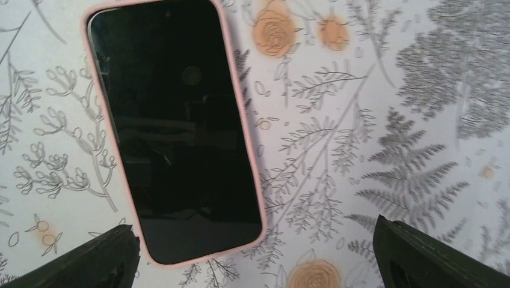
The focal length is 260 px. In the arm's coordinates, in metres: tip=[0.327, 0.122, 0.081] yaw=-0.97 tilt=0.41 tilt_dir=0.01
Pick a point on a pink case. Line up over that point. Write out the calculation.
Pink case: at (224, 25)
Where the gripper would land: (237, 191)
Gap right in the picture ≈ -0.007 m
Gap up in the picture ≈ 0.097 m
Picture right, in the arm's axes = (cos(yaw), sin(yaw)) = (cos(-0.97), sin(-0.97)) = (0.565, -0.825)
Picture up, in the arm's axes = (-sin(yaw), cos(yaw)) = (0.825, 0.565)
Move = gap right * picture right + gap up * picture up = -0.007 * (0.565, -0.825) + 0.097 * (0.825, 0.565) = (0.076, 0.061) m
Goal = tip + move = (0.327, 0.122) + (0.076, 0.061) = (0.403, 0.183) m
Length of the move = sqrt(0.076^2 + 0.061^2) = 0.097 m
Already lined up (within 0.02 m)? 0.097 >= 0.02, so no
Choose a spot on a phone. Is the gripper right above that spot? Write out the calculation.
Phone: at (160, 53)
Where the gripper would land: (237, 191)
Gap right in the picture ≈ -0.041 m
Gap up in the picture ≈ 0.080 m
Picture right, in the arm's axes = (cos(yaw), sin(yaw)) = (cos(-0.97), sin(-0.97)) = (0.565, -0.825)
Picture up, in the arm's axes = (-sin(yaw), cos(yaw)) = (0.825, 0.565)
Move = gap right * picture right + gap up * picture up = -0.041 * (0.565, -0.825) + 0.080 * (0.825, 0.565) = (0.043, 0.079) m
Goal = tip + move = (0.327, 0.122) + (0.043, 0.079) = (0.370, 0.201) m
Length of the move = sqrt(0.043^2 + 0.079^2) = 0.090 m
Lined up (within 0.02 m)? 0.090 >= 0.02, so no
